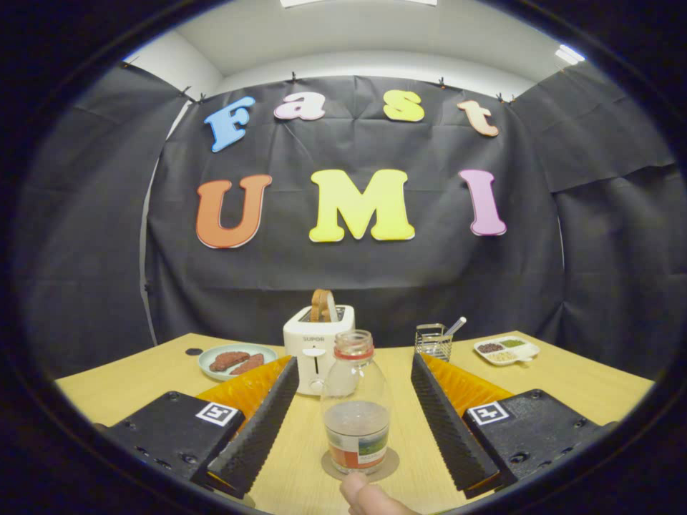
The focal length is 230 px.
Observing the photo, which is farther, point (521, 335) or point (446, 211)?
point (446, 211)

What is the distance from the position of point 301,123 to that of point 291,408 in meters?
1.05

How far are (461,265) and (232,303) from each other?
0.77 m

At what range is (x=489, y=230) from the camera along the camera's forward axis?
0.71m

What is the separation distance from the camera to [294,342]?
35.5 cm

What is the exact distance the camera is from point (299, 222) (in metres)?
0.75

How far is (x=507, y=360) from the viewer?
0.39m

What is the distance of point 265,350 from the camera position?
1.722 ft

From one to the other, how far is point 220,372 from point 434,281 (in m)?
0.66

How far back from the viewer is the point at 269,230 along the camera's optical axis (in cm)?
74.7

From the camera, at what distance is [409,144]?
781 millimetres

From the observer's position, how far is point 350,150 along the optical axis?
2.566 ft

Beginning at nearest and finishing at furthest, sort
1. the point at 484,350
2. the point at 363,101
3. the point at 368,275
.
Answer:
1. the point at 484,350
2. the point at 368,275
3. the point at 363,101

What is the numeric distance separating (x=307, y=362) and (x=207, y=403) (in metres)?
0.31

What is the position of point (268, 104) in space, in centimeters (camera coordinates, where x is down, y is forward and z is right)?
(-83.7, 83.8, -36.8)

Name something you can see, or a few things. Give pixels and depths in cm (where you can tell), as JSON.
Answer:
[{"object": "round brown coaster", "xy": [386, 466]}, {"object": "wire basket", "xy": [434, 342]}, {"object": "white divided dish", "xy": [506, 350], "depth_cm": 44.0}, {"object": "pale green plate", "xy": [212, 356], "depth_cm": 46.5}, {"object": "clear plastic bottle", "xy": [356, 400]}, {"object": "wooden table", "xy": [577, 379]}]

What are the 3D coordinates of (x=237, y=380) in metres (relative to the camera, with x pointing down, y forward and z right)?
(0.075, 0.100, -0.058)

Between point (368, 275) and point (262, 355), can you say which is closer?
point (262, 355)
